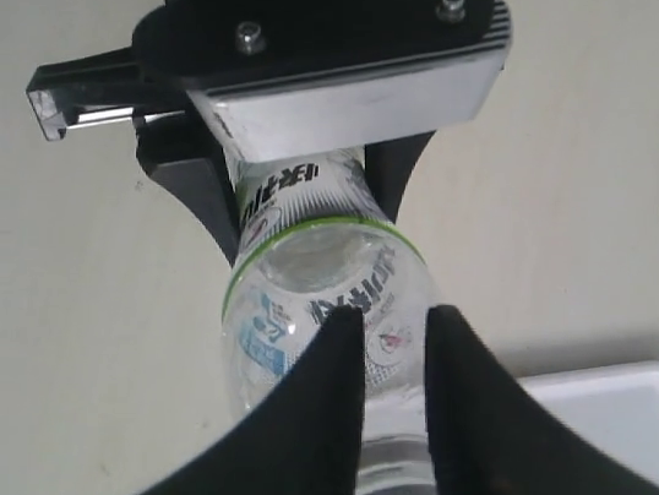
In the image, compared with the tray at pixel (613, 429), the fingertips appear higher.
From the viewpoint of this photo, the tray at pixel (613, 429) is 37.9 cm away.
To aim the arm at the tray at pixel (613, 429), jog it 14.0 cm right and 19.9 cm down.
